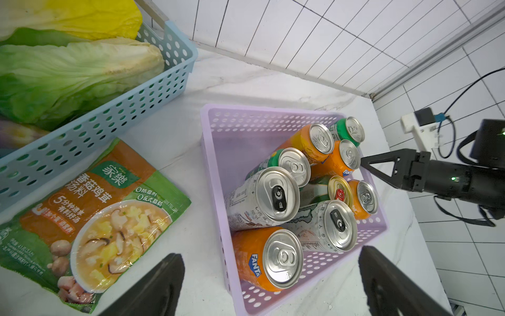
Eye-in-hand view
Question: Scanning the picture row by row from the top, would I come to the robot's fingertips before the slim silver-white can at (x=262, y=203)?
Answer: no

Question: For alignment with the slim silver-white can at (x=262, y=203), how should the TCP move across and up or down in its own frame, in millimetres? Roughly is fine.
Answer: 1 millimeter right, 26 millimeters down

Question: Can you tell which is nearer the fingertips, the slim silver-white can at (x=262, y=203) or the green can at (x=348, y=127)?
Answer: the slim silver-white can

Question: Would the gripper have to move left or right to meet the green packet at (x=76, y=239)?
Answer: left

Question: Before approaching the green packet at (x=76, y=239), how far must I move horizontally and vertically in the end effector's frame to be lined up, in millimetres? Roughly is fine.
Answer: 203 millimeters left / 73 millimeters down

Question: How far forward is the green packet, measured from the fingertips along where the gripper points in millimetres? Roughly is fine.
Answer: 73 millimeters

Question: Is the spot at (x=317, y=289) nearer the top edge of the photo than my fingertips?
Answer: no

